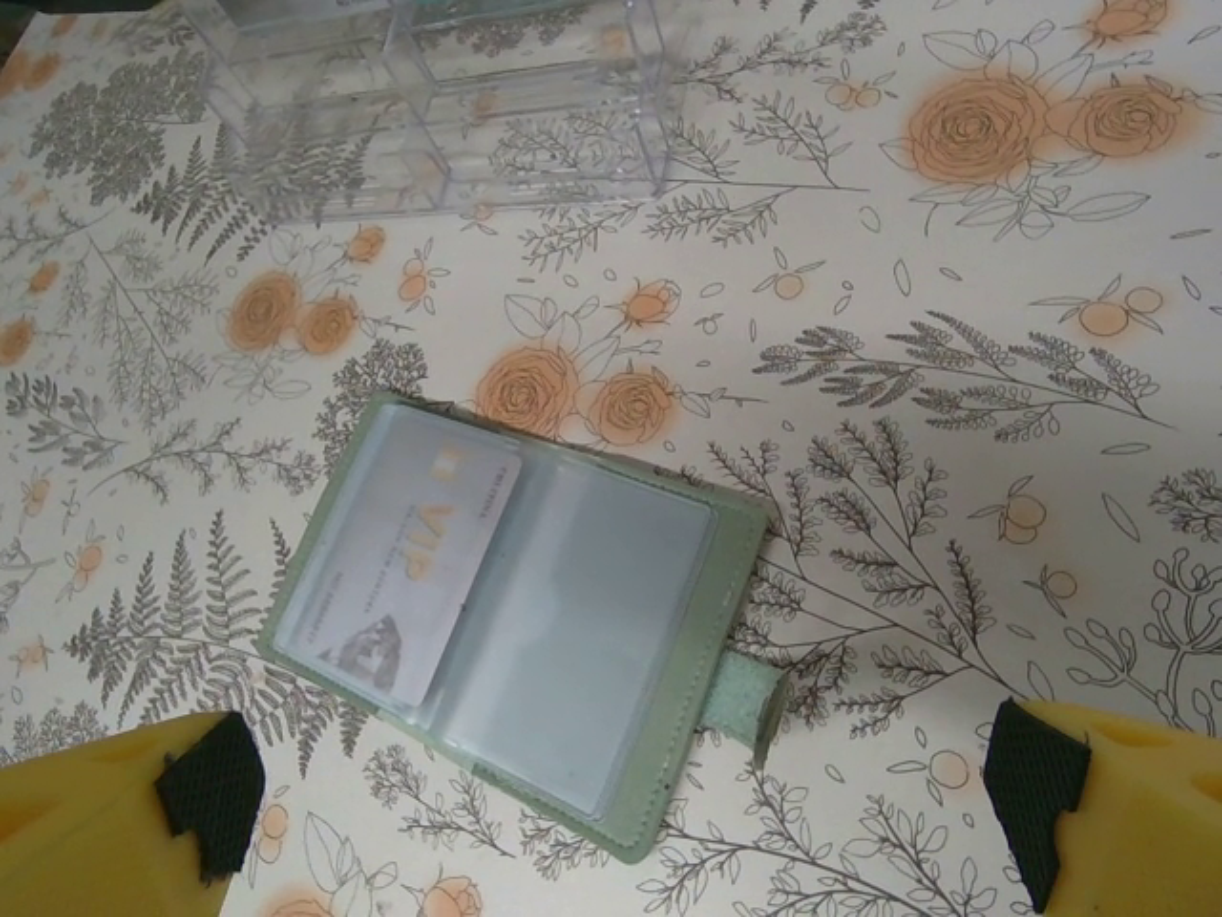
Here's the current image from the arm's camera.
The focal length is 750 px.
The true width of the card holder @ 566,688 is 102 millimeters.
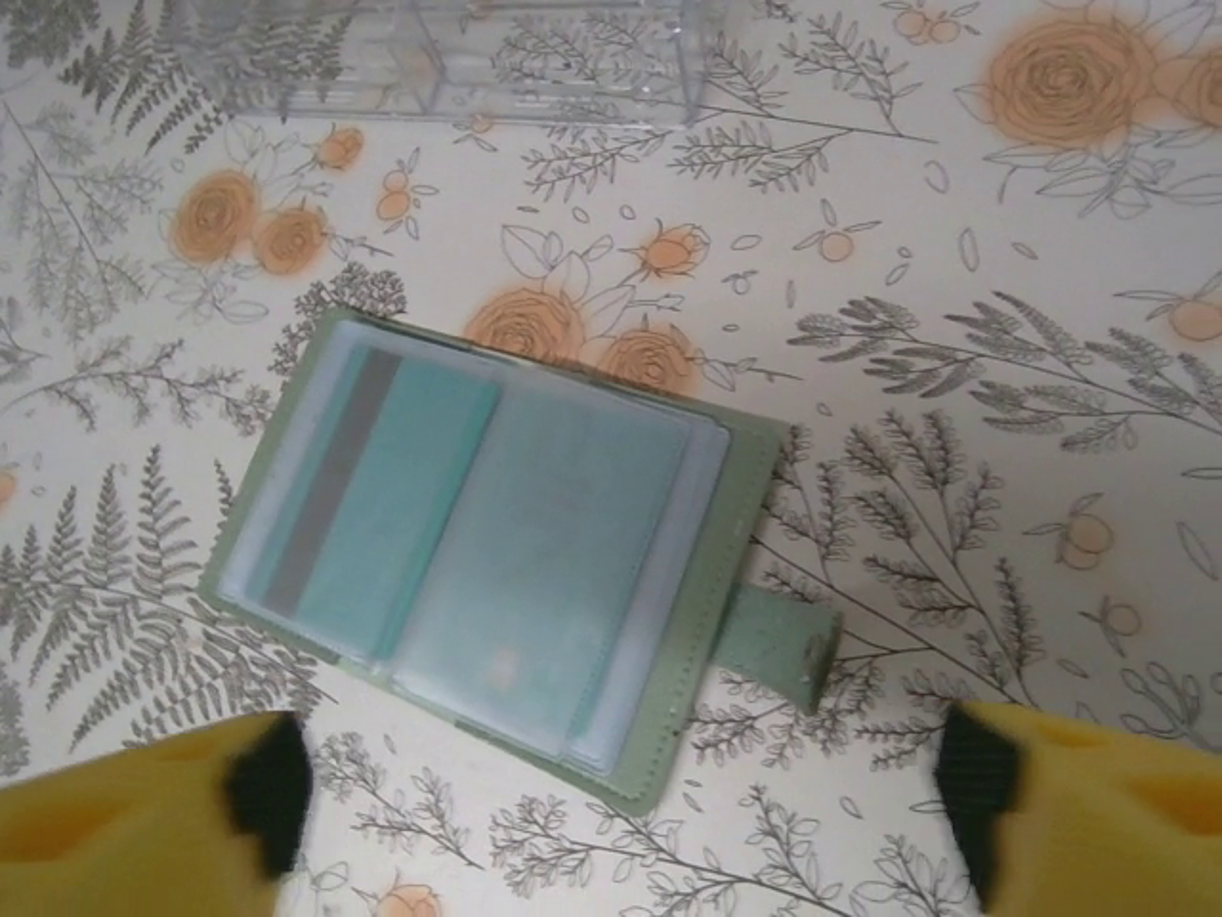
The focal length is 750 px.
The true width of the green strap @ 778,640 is 27 millimeters.
